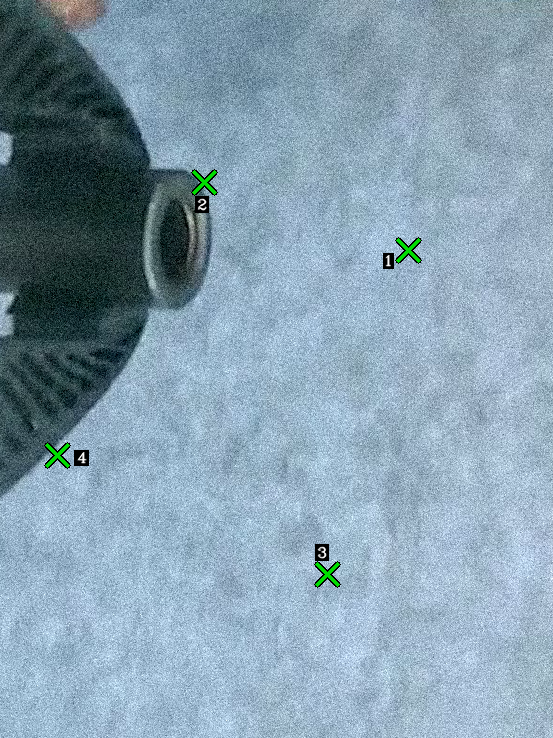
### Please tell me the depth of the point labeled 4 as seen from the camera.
20 centimeters

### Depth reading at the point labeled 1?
21 centimeters

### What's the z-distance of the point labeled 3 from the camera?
22 centimeters

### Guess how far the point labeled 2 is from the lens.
20 centimeters

